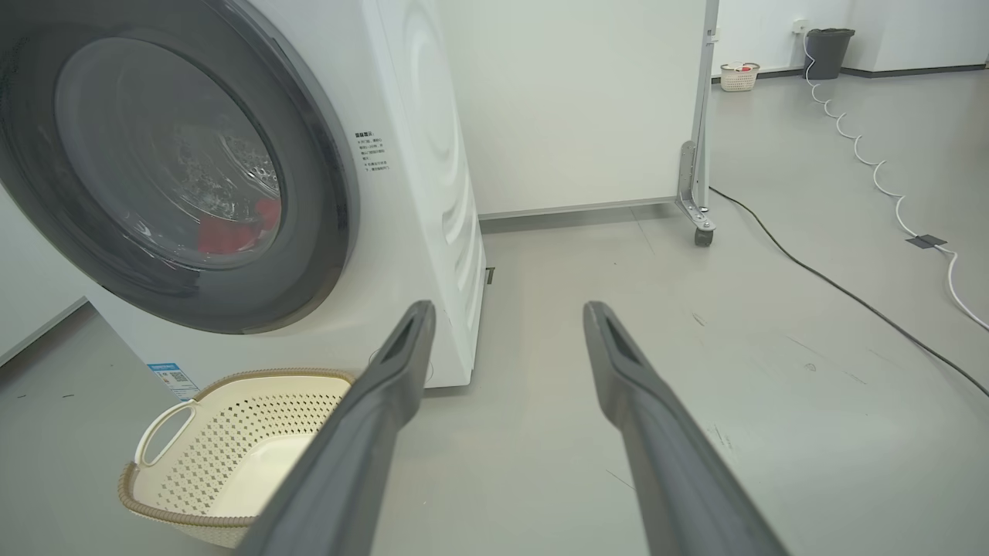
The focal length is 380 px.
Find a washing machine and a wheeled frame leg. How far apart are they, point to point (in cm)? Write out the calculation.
Washing machine: pixel (214, 97), depth ≈ 43.6 cm
Wheeled frame leg: pixel (684, 188), depth ≈ 101.5 cm
Offset across the image ≈ 85.4 cm
Depth offset = 101.5 − 43.6 = 57.9 cm
Total distance = √(offset across the image² + depth offset²) = √(85.4² + 57.9²) = 103.2 cm
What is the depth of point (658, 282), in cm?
86.4
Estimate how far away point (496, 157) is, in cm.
101.7
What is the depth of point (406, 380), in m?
0.090
